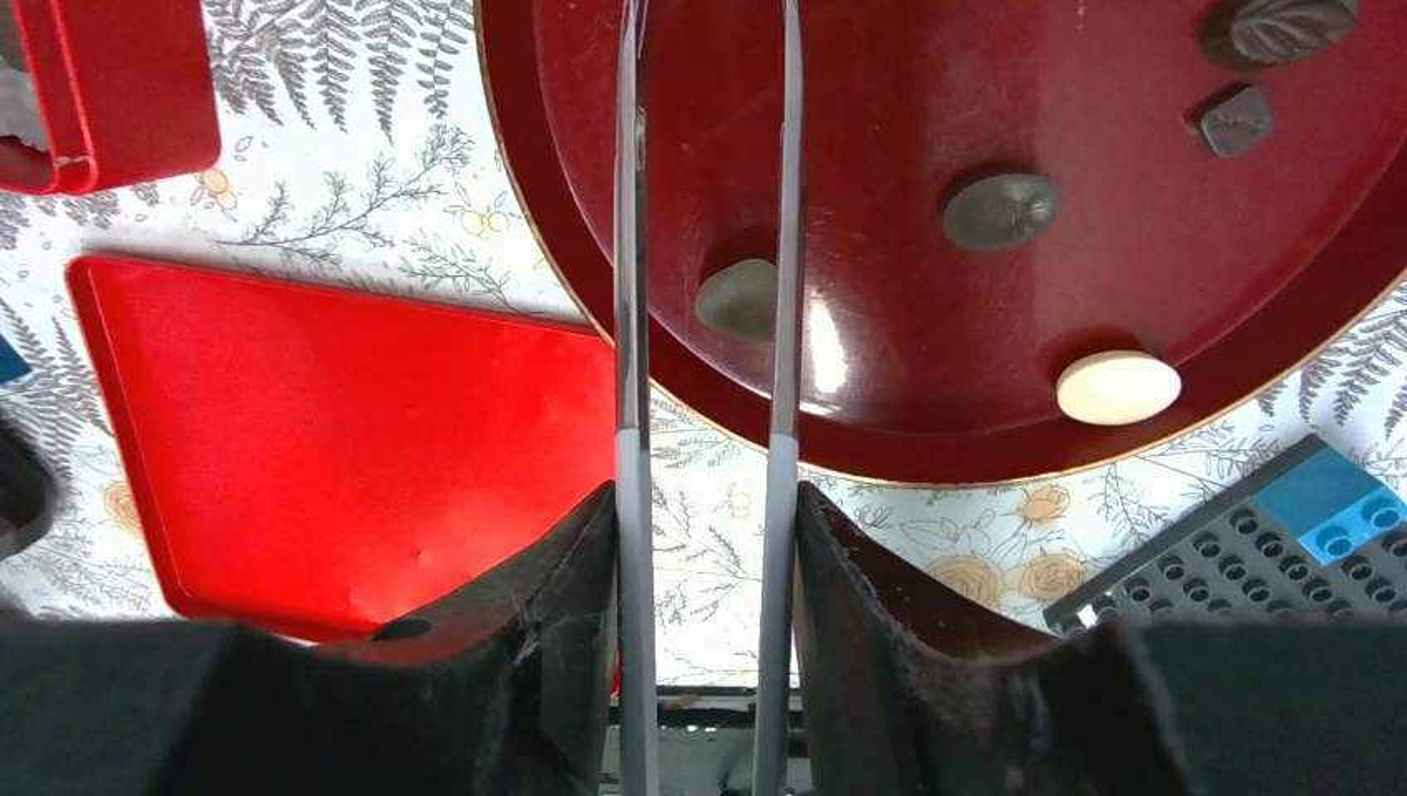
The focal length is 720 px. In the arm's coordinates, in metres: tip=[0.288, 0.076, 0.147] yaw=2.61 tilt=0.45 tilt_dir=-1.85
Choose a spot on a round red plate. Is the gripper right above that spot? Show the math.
Round red plate: pixel (1208, 261)
Going straight down, the gripper lands at: (749, 319)
Offset right in the image ≈ 0.158 m
Offset up in the image ≈ 0.020 m
Image right, in the arm's axes = (cos(yaw), sin(yaw)) = (cos(2.61), sin(2.61)) = (-0.862, 0.507)
Image up, in the arm's axes = (-sin(yaw), cos(yaw)) = (-0.507, -0.862)
Move = offset right × image right + offset up × image up = 0.158 × (-0.862, 0.507) + 0.020 × (-0.507, -0.862) = (-0.146, 0.063) m
New position = tip + move = (0.288, 0.076) + (-0.146, 0.063) = (0.142, 0.139) m
Length of the move = √((-0.146)² + 0.063²) = 0.159 m
Lined up (within 0.02 m)? 0.159 ≥ 0.02, so no
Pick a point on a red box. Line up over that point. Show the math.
Red box: pixel (120, 58)
Going straight down, the gripper lands at: (749, 319)
Offset right in the image ≈ -0.198 m
Offset up in the image ≈ 0.086 m
Image right, in the arm's axes = (cos(yaw), sin(yaw)) = (cos(2.61), sin(2.61)) = (-0.862, 0.507)
Image up, in the arm's axes = (-sin(yaw), cos(yaw)) = (-0.507, -0.862)
Move = offset right × image right + offset up × image up = -0.198 × (-0.862, 0.507) + 0.086 × (-0.507, -0.862) = (0.127, -0.175) m
New position = tip + move = (0.288, 0.076) + (0.127, -0.175) = (0.415, -0.099) m
Length of the move = √(0.127² + (-0.175)²) = 0.216 m
Lined up before the move (within 0.02 m)? 0.216 ≥ 0.02, so no
